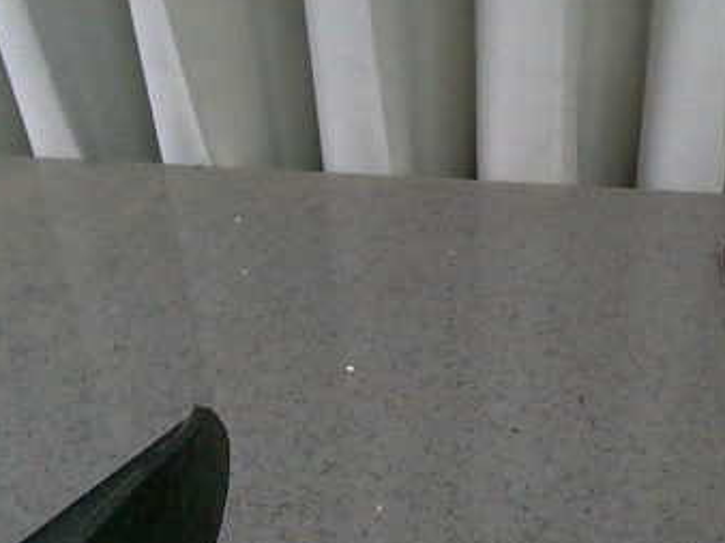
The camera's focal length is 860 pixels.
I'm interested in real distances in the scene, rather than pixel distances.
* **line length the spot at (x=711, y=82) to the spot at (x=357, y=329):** 324 millimeters
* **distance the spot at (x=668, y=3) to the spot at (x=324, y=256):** 307 millimeters
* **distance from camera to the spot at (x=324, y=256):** 618 millimeters
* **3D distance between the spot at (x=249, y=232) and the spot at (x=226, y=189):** 86 millimeters
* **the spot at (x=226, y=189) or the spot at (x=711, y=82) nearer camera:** The spot at (x=711, y=82)
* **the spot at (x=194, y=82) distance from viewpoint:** 688 millimeters
